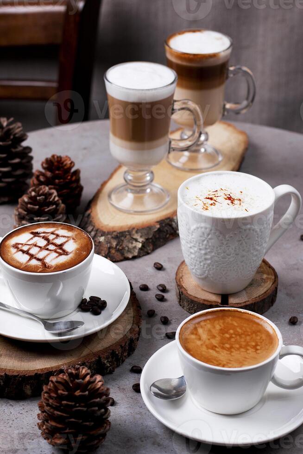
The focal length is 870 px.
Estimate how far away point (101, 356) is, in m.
0.76
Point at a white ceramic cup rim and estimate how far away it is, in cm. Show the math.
Pixel: (230, 368)
Opposite edges: (175, 339), (282, 344)
Apparent size = sqrt((282 - 175)^2 + (344 - 339)^2) = 107 px
Real size ≈ 8.5 cm
Distance = focal length * real size / apparent size = 870 * 8.5 / 107 = 69.1 cm
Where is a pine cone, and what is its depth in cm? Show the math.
Pixel: (60, 179)
Opposite edges: (44, 159), (79, 204)
Apparent size = sqrt((79 - 44)^2 + (204 - 159)^2) = 57 px
Real size ≈ 6.4 cm
Distance = focal length * real size / apparent size = 870 * 6.4 / 57 = 97.7 cm
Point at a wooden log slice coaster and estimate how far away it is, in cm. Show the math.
Pixel: (159, 223)
Opposite edges: (95, 248), (244, 132)
Apparent size = sqrt((244 - 95)^2 + (248 - 132)^2) = 189 px
Real size ≈ 20.7 cm
Distance = focal length * real size / apparent size = 870 * 20.7 / 189 = 95.3 cm
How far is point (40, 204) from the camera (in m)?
0.93
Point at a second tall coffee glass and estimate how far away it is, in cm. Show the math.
Pixel: (143, 129)
Opposite edges: (140, 211), (146, 61)
Apparent size = sqrt((146 - 140)^2 + (211 - 61)^2) = 150 px
Real size ≈ 16.7 cm
Distance = focal length * real size / apparent size = 870 * 16.7 / 150 = 96.9 cm
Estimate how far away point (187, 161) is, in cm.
107.4
